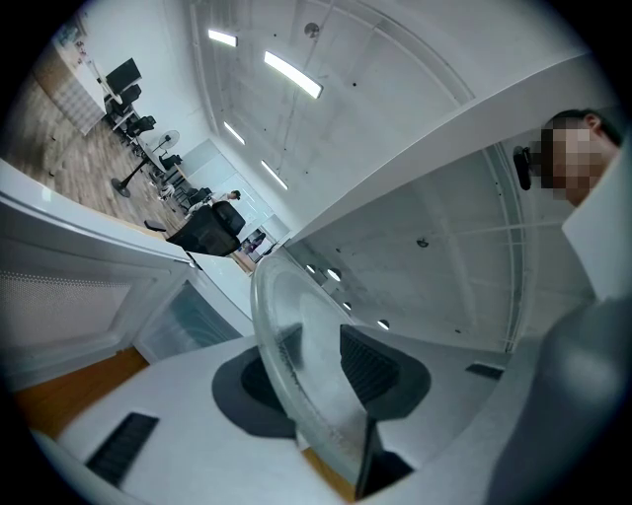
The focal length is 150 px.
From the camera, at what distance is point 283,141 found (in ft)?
10.50

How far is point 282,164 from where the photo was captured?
12.814ft

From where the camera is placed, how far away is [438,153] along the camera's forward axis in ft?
2.06

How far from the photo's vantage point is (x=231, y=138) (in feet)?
12.66

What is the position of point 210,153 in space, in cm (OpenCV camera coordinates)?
(-333.6, -318.4, 360.7)

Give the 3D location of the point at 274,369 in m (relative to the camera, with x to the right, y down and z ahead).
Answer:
(-0.019, 0.053, 0.056)

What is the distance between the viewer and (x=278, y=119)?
8.835 ft

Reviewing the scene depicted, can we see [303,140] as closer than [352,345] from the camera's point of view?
No

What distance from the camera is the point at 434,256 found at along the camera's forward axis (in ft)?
8.21

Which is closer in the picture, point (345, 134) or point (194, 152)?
point (345, 134)

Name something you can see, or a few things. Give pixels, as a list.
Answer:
- glass (296, 380)

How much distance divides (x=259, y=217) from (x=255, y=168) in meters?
1.75

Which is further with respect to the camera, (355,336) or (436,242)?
(436,242)

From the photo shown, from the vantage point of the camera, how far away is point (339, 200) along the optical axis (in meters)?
1.69

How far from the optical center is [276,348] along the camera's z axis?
6.5 cm

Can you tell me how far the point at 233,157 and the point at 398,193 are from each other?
4956mm

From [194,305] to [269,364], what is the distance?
18.96 inches

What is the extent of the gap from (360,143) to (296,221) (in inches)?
132.52
